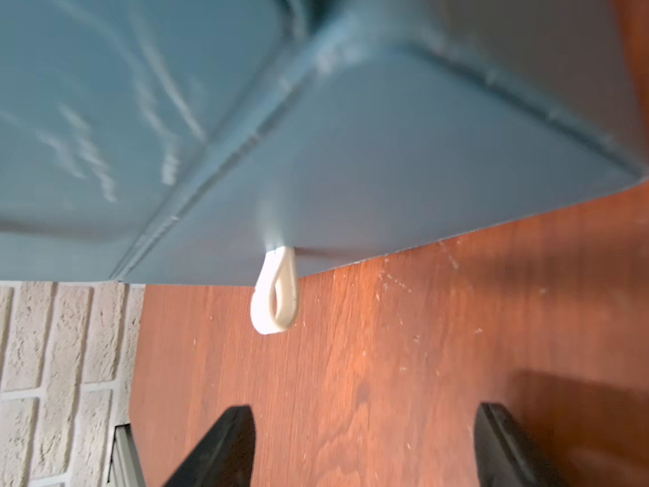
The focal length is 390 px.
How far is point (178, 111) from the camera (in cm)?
4.8
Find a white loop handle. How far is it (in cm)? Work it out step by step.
Pixel: (274, 297)
Edge pixels: (254, 290), (298, 290)
Size in pixels = 298 - 254 = 44 px
Real size ≈ 1.3 cm
Depth = focal length * real size / size in pixels = 390 * 1.3 / 44 = 11.5 cm
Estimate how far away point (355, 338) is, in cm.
14.2
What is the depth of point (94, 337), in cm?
59.9
